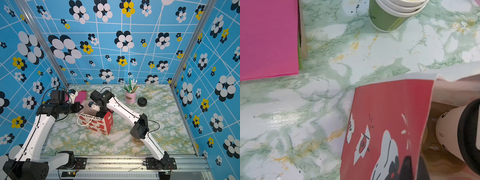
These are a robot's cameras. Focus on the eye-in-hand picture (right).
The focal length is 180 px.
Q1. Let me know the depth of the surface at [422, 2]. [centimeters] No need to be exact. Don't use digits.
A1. Twenty-one centimetres.

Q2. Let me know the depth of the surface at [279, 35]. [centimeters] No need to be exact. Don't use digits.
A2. Twenty-seven centimetres.

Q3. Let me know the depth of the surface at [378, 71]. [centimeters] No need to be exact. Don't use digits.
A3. Thirty-four centimetres.

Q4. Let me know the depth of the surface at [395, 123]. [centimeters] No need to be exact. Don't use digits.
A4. Twelve centimetres.

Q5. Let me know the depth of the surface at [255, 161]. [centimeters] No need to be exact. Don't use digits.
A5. Thirty-two centimetres.

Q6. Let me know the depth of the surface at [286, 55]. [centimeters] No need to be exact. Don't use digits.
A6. Twenty-seven centimetres.

